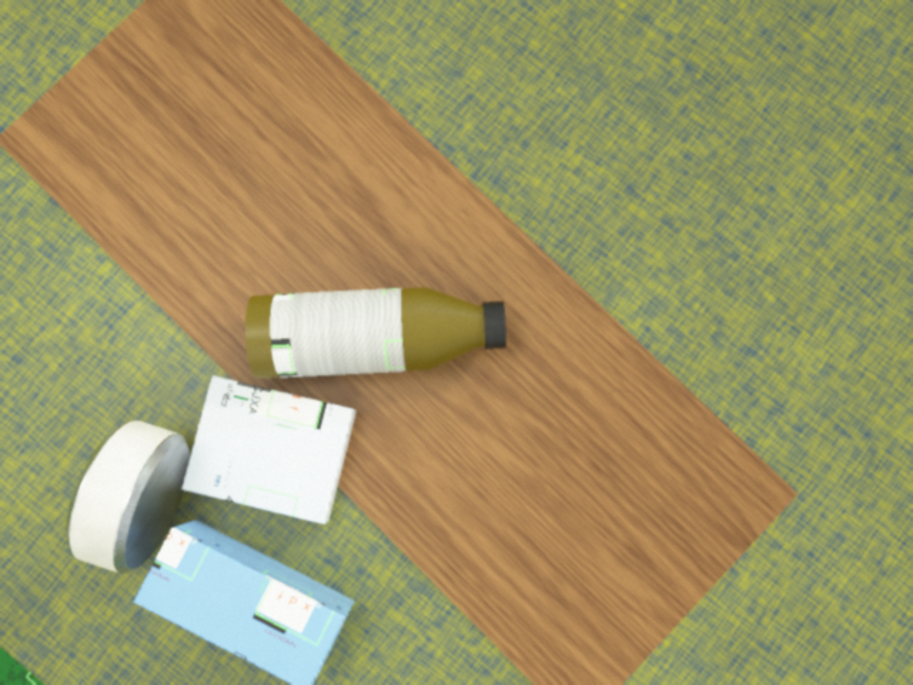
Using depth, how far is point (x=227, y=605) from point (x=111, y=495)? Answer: approximately 9.3cm
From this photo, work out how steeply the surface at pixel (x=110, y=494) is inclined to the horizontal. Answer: approximately 7°
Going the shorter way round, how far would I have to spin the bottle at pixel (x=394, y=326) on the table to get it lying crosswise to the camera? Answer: approximately 3°
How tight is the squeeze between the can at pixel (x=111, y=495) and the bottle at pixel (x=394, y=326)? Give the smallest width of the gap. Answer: approximately 5.6cm
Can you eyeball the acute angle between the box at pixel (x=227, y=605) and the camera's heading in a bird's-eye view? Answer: approximately 64°
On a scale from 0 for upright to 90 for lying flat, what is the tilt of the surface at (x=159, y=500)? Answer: approximately 0°
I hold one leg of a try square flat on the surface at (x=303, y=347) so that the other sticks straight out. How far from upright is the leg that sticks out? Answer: approximately 25°
